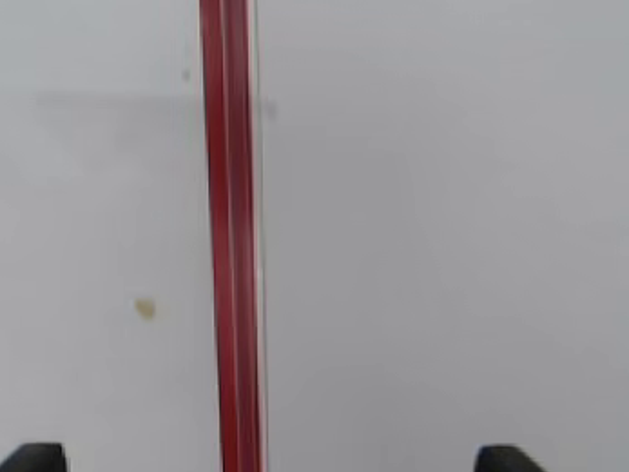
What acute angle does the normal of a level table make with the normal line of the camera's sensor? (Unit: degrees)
16 deg

